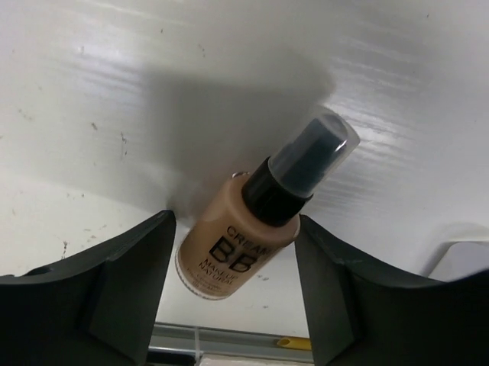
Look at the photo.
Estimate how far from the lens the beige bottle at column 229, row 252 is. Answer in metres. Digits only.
0.115
